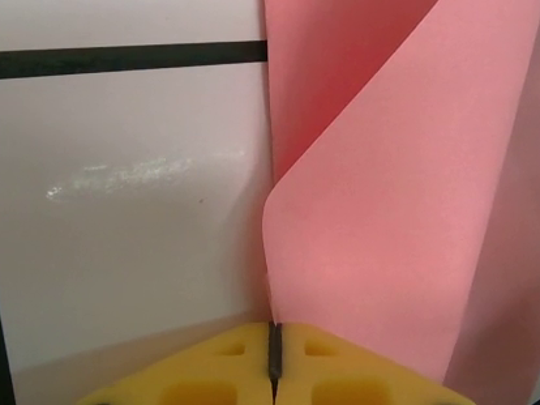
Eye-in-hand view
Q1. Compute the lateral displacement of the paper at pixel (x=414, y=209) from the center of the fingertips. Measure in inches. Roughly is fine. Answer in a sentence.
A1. The sideways correction needed to align the end effector with the paper at pixel (x=414, y=209) is 1 inch to the right.

